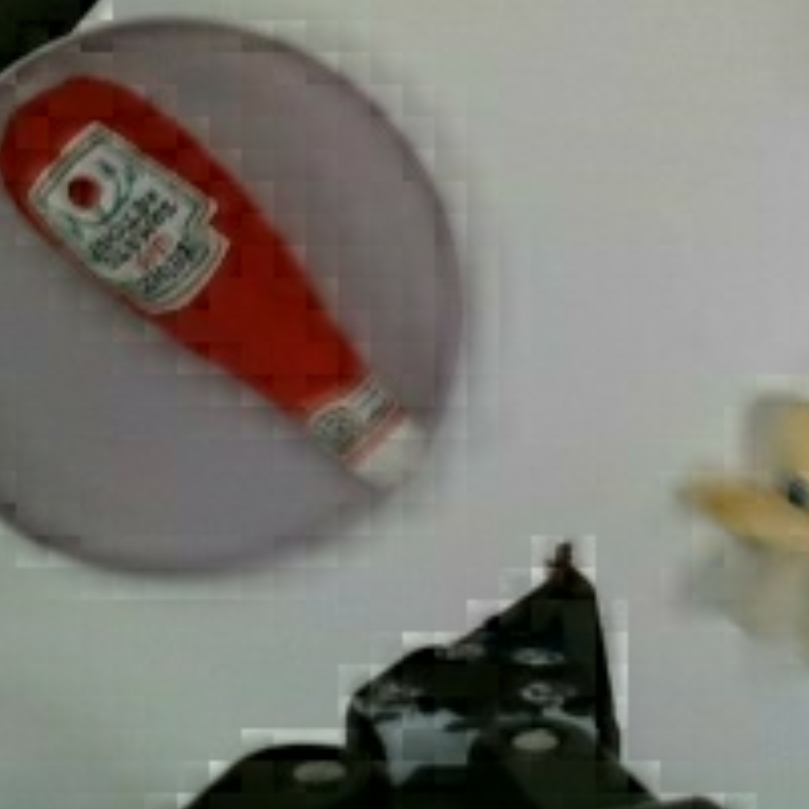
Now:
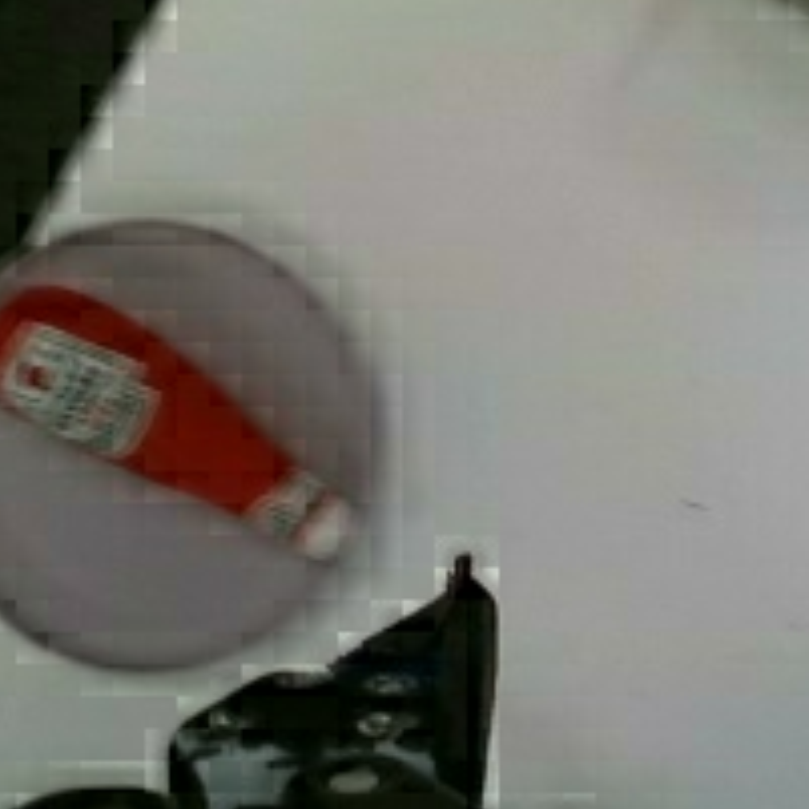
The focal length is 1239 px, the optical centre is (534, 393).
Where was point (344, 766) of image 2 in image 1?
on the gripper
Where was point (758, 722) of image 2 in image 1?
out of view
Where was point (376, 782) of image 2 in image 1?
on the gripper
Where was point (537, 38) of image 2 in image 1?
out of view
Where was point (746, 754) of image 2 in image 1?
out of view
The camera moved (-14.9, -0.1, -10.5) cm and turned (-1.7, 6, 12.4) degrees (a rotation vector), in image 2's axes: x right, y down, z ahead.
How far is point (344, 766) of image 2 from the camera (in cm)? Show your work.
In image 1: it moves with the camera, so can't triangulate
Depth by eye ≈ 10.3 cm
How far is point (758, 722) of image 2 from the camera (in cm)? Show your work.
In image 1: out of view, so can't triangulate
Depth by eye ≈ 64.4 cm
